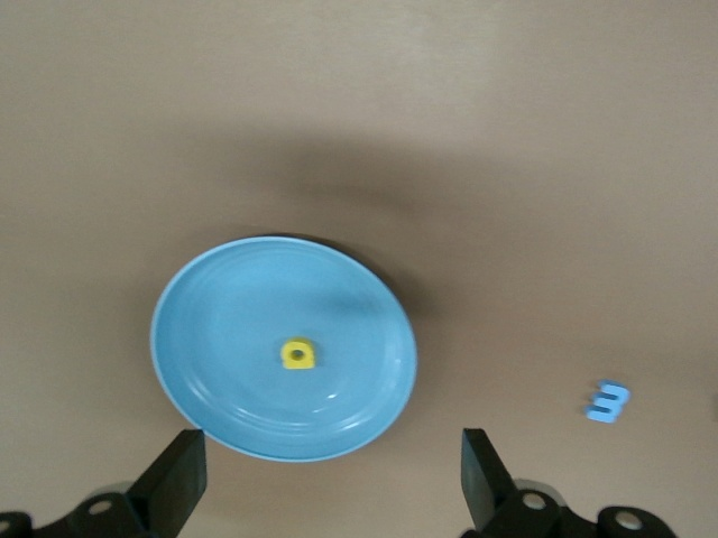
What vertical correction in the tool frame aligns the tool tip with the blue plate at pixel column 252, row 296? Measure in millimetres. Tell me briefly. Target offset 31 millimeters up.
Right or left: which way to slide the gripper toward the blue plate? Tell me briefly. Left!
How far ahead of your fingertips is the blue plate, counting only the way the gripper faces? Measure in millimetres. Tell me briefly. Approximately 166 millimeters.
